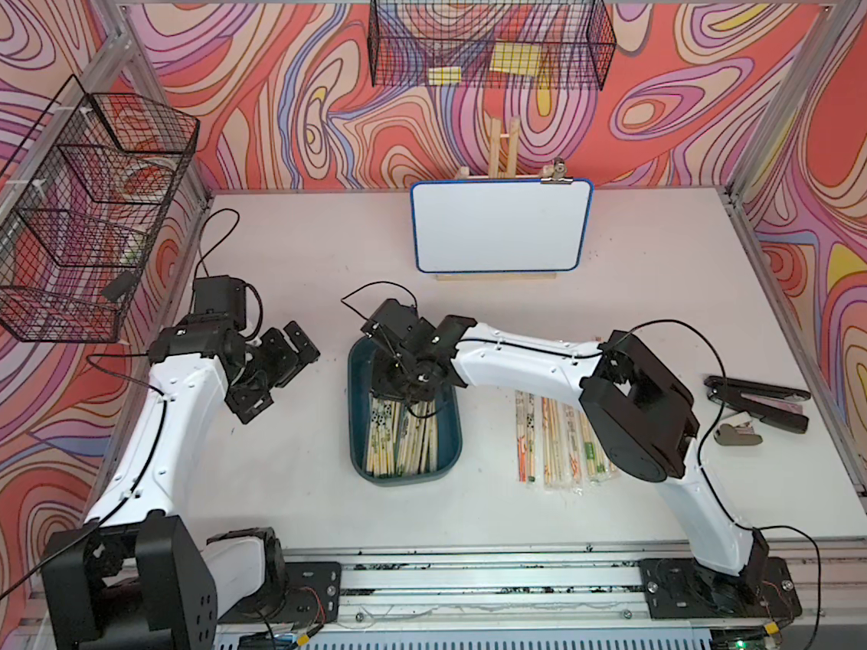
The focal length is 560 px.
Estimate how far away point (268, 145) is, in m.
1.175
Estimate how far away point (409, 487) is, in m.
0.846
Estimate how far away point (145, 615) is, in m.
0.413
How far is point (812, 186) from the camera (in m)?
1.017
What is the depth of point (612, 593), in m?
0.763
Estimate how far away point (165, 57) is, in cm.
101.9
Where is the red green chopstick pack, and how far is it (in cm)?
(553, 418), 90.2 cm
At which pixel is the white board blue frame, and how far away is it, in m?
(482, 226), 0.964 m
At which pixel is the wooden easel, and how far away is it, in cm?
(495, 174), 91.6 cm
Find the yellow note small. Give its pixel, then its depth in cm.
(436, 76), 84.4 cm
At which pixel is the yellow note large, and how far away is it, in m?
(509, 57), 0.913 m
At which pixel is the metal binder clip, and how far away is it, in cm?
(554, 174), 88.3 cm
